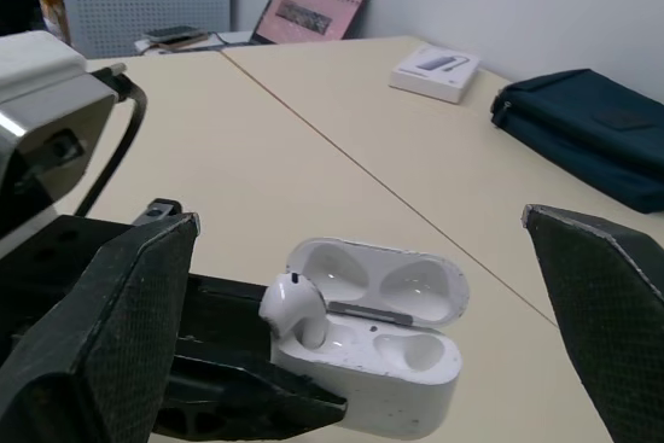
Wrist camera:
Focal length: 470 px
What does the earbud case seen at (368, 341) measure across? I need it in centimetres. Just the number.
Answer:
5.1
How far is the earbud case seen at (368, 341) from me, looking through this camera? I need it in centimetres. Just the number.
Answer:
12.1
